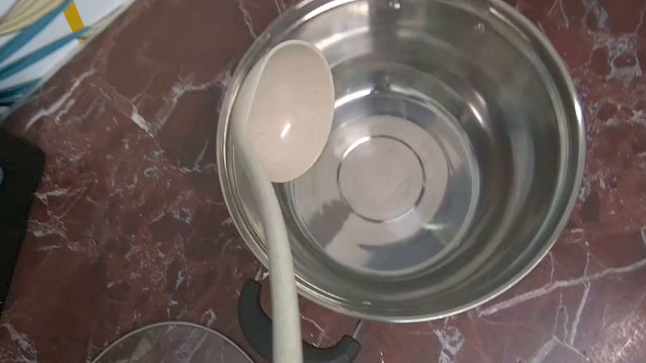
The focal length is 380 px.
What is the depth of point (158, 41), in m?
0.51
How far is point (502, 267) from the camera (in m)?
0.25
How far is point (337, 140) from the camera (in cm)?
40.9
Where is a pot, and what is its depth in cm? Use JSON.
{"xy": [431, 203], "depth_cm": 37.2}
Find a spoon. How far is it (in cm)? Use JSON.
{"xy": [281, 120], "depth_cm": 25.7}
